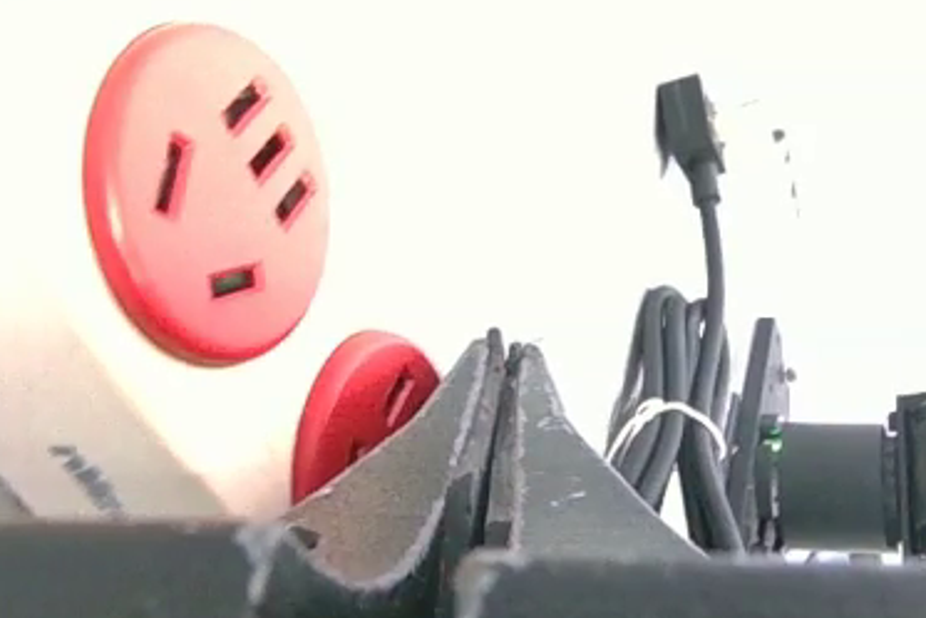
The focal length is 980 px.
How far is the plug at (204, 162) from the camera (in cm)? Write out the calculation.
Actual span ≈ 4.0 cm
Edges: (204, 26), (204, 363)
Span in pixels = 363 − 26 = 337 px
Depth = focal length × actual span ÷ span in pixels = 980 × 4.0 ÷ 337 = 11.6 cm
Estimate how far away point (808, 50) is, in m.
0.659
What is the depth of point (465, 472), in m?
0.092
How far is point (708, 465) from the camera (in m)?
0.330
